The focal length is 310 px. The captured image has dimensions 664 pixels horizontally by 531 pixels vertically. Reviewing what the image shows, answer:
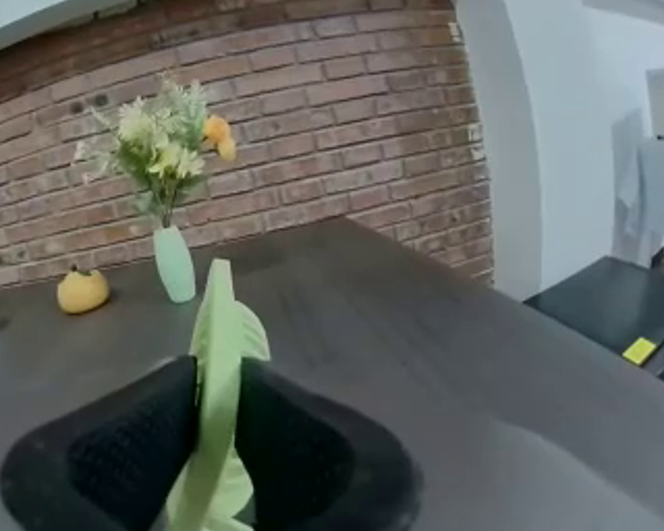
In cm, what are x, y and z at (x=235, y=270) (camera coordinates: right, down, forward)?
(-18.3, 1.3, 59.1)

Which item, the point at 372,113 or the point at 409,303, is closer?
the point at 409,303

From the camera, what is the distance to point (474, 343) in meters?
0.324

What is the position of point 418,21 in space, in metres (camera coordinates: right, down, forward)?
(0.299, -0.674, 0.778)

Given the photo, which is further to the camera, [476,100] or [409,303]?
[476,100]

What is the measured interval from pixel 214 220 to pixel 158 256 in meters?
0.329

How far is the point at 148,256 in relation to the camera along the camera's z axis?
725 mm

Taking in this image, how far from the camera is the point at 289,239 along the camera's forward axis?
2.383 ft

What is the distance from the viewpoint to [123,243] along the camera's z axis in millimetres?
692

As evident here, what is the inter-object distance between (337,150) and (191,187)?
0.493 meters

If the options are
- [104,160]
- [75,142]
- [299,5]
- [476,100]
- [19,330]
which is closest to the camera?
[104,160]

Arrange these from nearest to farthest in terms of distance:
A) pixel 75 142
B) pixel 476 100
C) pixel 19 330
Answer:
1. pixel 19 330
2. pixel 75 142
3. pixel 476 100

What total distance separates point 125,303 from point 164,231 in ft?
0.578

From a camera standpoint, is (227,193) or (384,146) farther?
(384,146)

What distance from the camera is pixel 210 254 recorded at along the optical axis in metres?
0.699

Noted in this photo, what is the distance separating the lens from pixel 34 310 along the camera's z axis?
465 mm

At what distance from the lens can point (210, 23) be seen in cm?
59.6

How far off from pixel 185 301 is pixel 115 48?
668 mm

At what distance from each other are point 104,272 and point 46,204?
258mm

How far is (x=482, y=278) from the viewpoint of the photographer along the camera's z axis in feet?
3.626

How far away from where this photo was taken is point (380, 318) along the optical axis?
1.281 ft

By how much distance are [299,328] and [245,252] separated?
35.2 centimetres

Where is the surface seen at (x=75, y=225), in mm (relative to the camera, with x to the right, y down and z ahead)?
(-658, -86, 631)
